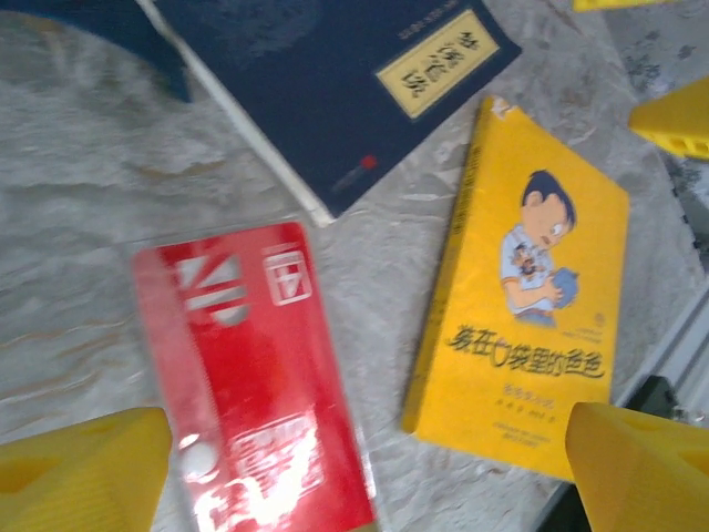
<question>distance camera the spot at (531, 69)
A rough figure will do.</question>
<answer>About 0.31 meters</answer>
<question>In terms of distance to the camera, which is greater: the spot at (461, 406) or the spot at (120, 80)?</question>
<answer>The spot at (461, 406)</answer>
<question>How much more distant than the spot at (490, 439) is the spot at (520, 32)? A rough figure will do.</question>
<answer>About 0.07 meters</answer>
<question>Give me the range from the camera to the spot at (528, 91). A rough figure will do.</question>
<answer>About 0.31 meters</answer>
